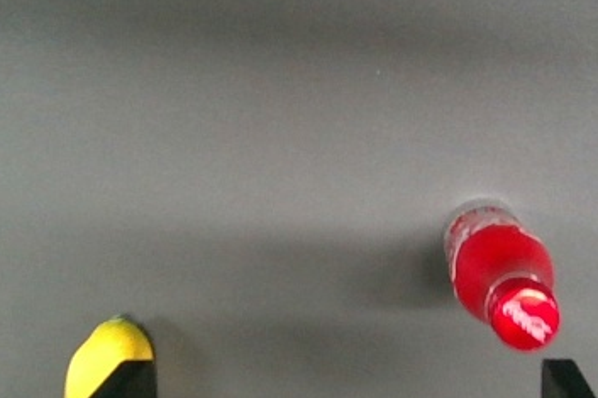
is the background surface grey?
yes, the surface is a plain grey.
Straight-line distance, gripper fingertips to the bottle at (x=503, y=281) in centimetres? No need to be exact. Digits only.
12
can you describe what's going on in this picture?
a red bottle with a red cap is on the right side of a plain grey surface, and a yellow, lemon-like object sits at the bottom left. dark gripper tips poke in along the bottom edge, and soft shadows fall across the surface.
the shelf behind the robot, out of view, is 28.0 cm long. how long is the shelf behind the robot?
28.0 cm
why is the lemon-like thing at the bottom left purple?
it's not purple, it's yellow.
